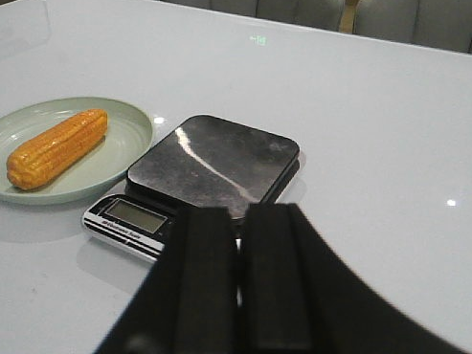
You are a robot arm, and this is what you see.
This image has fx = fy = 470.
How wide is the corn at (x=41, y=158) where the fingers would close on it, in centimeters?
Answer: Something like 4.4 cm.
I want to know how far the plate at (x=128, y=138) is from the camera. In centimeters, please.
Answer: Roughly 55.5 cm.
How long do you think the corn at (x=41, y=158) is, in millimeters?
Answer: Probably 127 mm.
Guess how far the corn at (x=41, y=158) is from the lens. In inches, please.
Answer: It's about 18.4 in away.
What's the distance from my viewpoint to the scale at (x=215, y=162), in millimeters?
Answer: 465 mm.
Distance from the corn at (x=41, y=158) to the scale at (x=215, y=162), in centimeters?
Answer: About 17.2 cm apart.
